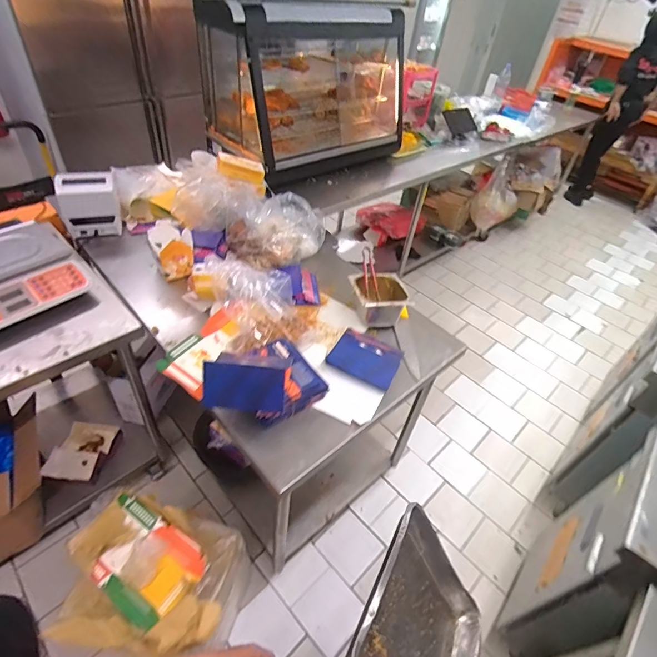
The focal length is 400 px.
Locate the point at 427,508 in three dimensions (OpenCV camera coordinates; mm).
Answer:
(427, 774, 1733)

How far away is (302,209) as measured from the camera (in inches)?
57.84

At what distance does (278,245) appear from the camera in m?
1.332

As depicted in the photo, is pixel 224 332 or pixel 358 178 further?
pixel 358 178

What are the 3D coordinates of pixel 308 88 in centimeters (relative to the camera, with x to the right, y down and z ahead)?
(-12.0, -142.1, 237.9)

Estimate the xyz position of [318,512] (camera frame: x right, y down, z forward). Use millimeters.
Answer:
(-38, 679, 1488)

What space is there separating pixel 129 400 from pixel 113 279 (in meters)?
0.496

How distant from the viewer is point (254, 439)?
91.3 cm

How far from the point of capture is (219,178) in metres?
1.454

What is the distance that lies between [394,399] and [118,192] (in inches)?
48.40

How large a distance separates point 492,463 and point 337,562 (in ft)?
2.882

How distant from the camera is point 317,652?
1.307 m

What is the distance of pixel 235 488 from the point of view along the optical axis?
149.9 cm

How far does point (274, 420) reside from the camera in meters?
0.915

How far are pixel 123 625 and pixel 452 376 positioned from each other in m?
1.849

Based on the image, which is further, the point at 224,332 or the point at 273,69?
the point at 273,69

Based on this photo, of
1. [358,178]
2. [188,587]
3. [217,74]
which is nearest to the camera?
[188,587]

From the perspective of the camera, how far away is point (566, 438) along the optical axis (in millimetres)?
2051

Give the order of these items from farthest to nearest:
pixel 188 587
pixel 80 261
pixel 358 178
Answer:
1. pixel 358 178
2. pixel 80 261
3. pixel 188 587

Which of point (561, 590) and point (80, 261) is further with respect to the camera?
point (80, 261)

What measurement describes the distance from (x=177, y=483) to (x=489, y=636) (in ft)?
4.268

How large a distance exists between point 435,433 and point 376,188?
4.258 feet

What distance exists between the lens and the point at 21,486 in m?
1.325
